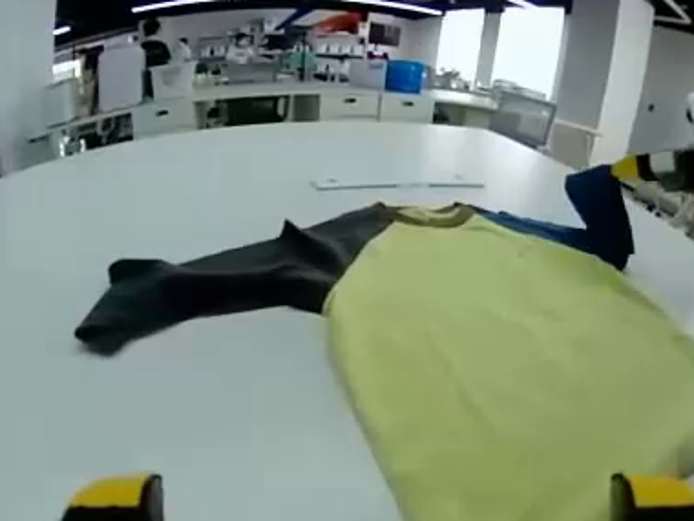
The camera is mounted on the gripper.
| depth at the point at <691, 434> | 0.182 metres |
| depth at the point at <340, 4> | 5.761 metres |
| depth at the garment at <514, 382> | 0.238 metres |
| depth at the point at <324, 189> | 0.560 metres |
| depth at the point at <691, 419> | 0.194 metres |
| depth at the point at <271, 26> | 5.572 metres |
